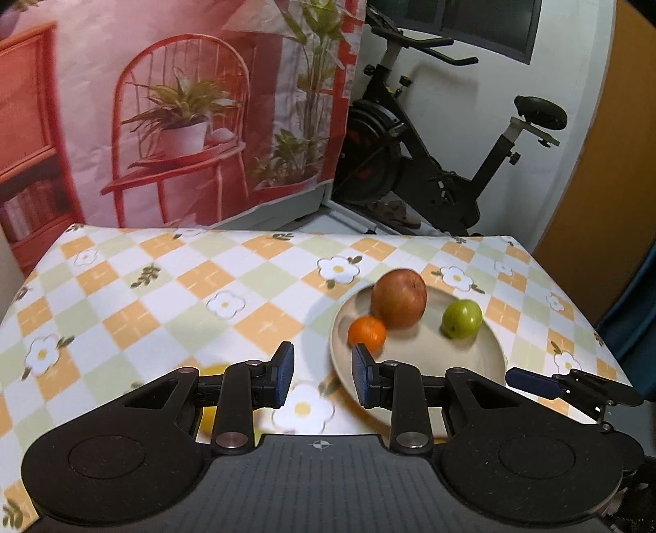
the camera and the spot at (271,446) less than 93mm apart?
Yes
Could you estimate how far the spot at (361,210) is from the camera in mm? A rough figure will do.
1433mm
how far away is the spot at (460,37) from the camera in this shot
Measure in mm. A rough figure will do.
1030mm
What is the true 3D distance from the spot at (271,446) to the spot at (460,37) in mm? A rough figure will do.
1686mm
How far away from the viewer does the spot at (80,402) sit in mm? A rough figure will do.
206mm
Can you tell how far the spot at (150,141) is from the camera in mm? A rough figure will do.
617mm
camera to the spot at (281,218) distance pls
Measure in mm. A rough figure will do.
1227mm
